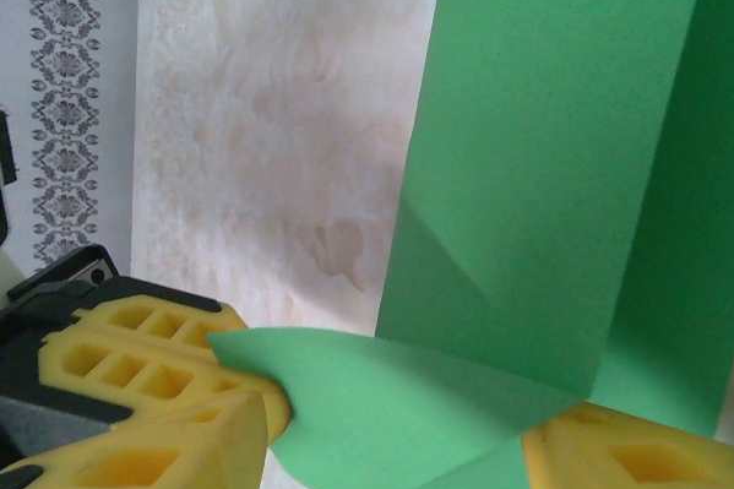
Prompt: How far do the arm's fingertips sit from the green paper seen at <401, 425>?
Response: 15 mm in a straight line.

